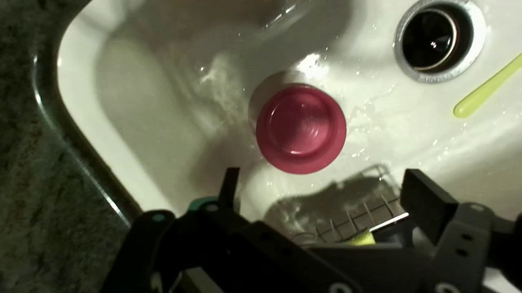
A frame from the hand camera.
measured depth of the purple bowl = 42.0 centimetres.
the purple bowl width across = 12.3 centimetres.
